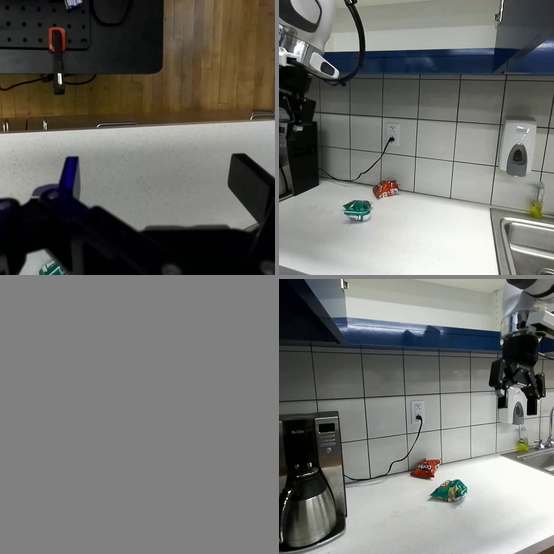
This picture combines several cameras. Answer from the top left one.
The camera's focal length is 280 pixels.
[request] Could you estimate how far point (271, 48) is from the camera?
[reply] Somewhere near 1621 millimeters.
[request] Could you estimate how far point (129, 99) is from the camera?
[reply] Somewhere near 1366 millimeters.
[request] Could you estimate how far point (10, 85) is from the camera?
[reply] Somewhere near 1171 millimeters.
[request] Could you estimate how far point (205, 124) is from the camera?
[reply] Somewhere near 608 millimeters.
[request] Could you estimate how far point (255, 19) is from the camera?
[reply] Somewhere near 1569 millimeters.
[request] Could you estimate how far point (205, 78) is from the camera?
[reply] Somewhere near 1503 millimeters.
